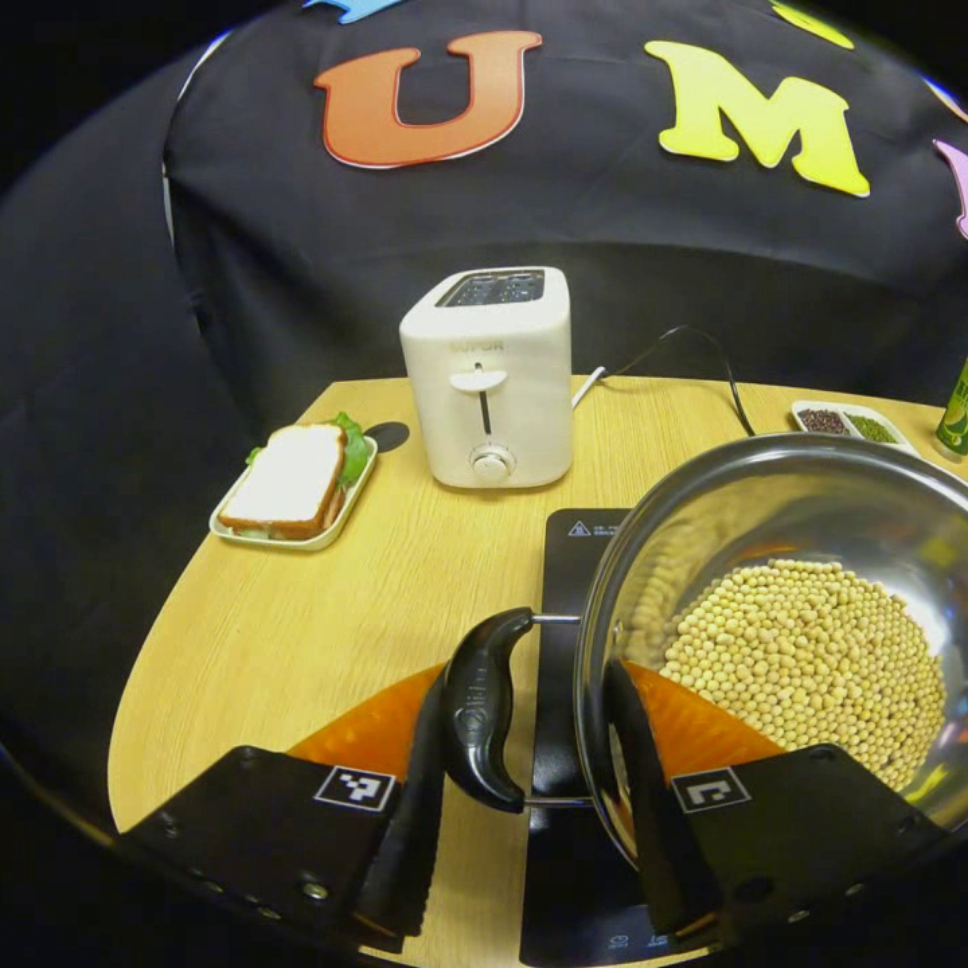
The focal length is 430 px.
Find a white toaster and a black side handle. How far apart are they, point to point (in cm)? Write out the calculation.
White toaster: pixel (488, 358), depth: about 26.2 cm
Black side handle: pixel (476, 703), depth: about 11.2 cm
Difference in the image plane: about 17.0 cm
Depth difference = 26.2 - 11.2 = 15.0 cm
Distance = sqrt(difference in the image plane^2 + depth difference^2) = sqrt(17.0^2 + 15.0^2) = 22.7 cm
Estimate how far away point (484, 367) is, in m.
0.266
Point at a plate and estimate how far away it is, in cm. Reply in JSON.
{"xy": [225, 533], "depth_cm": 28.2}
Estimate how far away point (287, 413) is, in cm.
59.3
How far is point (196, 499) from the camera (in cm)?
52.9
